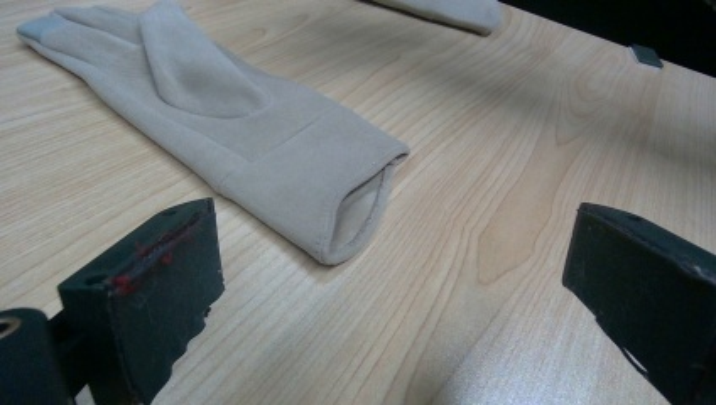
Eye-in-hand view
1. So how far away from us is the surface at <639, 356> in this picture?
about 7.1 cm
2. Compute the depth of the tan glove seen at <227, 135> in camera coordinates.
about 18.6 cm
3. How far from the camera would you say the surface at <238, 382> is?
about 10.8 cm
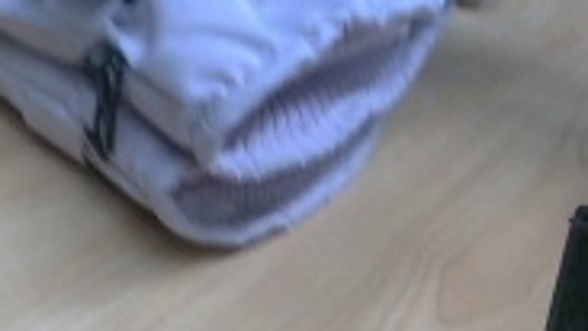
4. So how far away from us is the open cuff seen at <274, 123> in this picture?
about 19.0 cm
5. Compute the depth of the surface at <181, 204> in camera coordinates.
about 17.8 cm
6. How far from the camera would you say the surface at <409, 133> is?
about 28.3 cm
